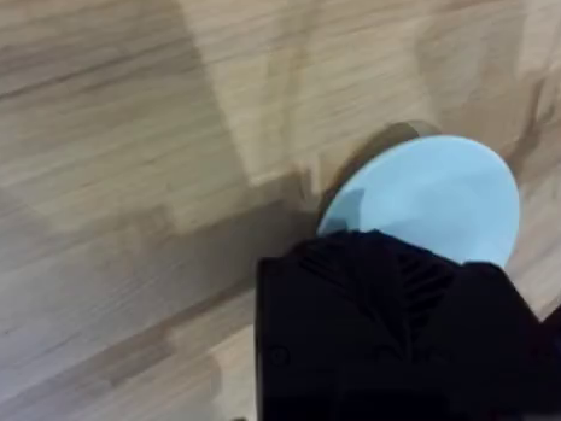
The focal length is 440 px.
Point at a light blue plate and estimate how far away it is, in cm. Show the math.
Position in the image: (432, 193)
Edges: (351, 178), (519, 212)
Size in pixels = sqrt((519 - 351)^2 + (212 - 178)^2) = 171 px
Actual size ≈ 8.4 cm
Distance = focal length * actual size / size in pixels = 440 * 8.4 / 171 = 21.6 cm
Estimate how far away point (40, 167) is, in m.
0.122
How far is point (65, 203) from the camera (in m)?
0.131
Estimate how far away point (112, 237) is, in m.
0.144
